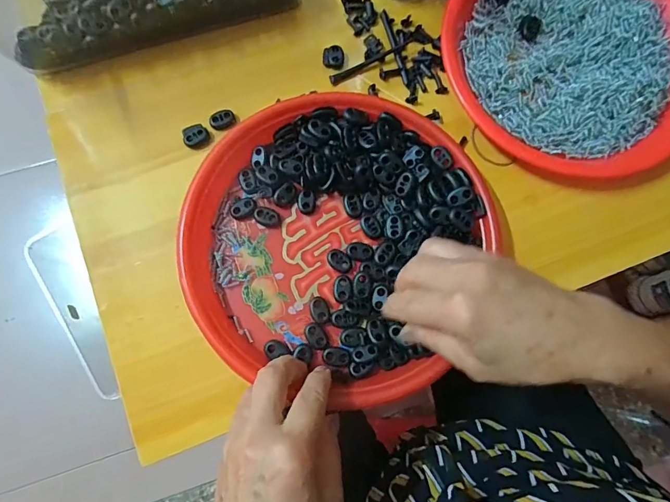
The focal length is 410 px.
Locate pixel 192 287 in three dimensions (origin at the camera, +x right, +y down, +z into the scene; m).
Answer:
(-0.104, 0.027, 0.299)

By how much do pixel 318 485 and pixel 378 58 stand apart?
0.338 metres

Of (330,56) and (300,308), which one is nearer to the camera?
(300,308)

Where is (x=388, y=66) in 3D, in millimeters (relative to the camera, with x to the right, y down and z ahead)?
(47, -164, 368)

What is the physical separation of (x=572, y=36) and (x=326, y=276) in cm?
30.4

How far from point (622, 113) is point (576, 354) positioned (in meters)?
0.241

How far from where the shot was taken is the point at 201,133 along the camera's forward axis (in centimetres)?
34.3

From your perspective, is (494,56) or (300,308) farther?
(494,56)

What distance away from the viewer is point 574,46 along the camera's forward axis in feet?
1.204

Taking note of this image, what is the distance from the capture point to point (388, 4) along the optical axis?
380mm

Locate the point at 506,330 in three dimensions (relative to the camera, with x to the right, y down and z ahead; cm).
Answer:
(9.1, 4.2, 22.3)

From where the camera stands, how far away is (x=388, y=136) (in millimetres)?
328

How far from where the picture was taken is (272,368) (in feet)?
0.862

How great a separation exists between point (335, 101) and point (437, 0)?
0.521 ft

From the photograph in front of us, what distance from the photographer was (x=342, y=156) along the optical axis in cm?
32.6

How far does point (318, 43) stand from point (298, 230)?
0.574 ft

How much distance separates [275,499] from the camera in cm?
21.6

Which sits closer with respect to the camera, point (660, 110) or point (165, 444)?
point (165, 444)

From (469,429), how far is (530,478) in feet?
0.336

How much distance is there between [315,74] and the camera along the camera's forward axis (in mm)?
365

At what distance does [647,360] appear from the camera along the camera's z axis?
8.89 inches
